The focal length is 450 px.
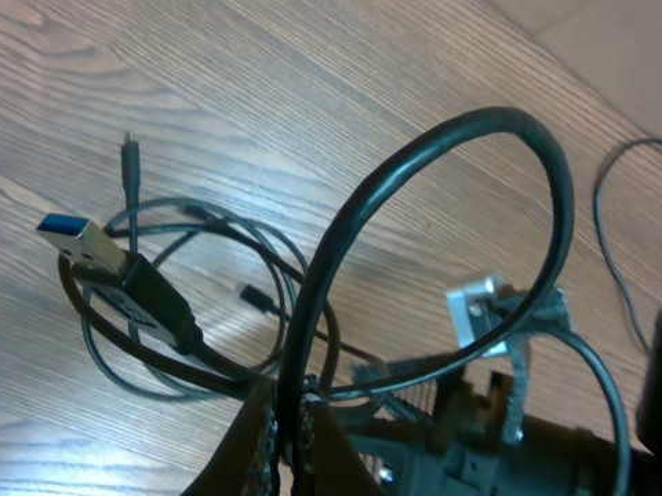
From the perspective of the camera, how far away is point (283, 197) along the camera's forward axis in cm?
40.0

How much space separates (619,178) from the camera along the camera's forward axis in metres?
0.562

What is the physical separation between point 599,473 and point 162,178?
33.8 centimetres

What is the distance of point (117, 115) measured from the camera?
0.344m

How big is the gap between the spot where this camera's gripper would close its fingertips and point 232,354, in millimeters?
309

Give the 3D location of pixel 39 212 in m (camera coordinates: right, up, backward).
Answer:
(-0.223, 0.027, -0.324)

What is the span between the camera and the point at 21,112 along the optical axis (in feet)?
1.039

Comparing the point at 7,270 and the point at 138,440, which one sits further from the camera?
the point at 138,440

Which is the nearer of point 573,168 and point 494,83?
point 494,83

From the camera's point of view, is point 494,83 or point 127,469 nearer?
point 127,469

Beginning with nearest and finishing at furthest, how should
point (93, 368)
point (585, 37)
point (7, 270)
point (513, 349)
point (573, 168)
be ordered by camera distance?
point (513, 349)
point (7, 270)
point (93, 368)
point (585, 37)
point (573, 168)

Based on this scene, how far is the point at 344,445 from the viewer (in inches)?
2.67

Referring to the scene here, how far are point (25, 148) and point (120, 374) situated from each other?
191 mm

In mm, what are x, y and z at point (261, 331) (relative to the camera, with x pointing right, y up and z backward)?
(-63, -74, -397)

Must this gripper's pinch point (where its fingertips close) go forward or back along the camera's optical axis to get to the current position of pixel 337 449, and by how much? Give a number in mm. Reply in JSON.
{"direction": "back", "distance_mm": 29}

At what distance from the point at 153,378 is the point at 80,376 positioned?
0.185 feet

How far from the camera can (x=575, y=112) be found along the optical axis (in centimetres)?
53.1

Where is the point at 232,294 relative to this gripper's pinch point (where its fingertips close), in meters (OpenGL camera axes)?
(-0.077, -0.006, -0.290)

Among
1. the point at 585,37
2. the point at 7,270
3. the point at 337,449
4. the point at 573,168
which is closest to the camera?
the point at 337,449

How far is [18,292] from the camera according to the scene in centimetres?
32.0

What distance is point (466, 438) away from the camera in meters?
0.201

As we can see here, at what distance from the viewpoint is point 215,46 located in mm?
372

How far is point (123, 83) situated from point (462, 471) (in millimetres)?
351

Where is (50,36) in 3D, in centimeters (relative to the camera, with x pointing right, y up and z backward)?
(-21.4, 16.2, -32.3)

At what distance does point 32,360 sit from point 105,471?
0.110 metres

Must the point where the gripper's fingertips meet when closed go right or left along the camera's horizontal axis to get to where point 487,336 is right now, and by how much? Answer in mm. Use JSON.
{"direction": "right", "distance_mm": 76}

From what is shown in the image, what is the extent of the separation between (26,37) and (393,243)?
0.352 meters
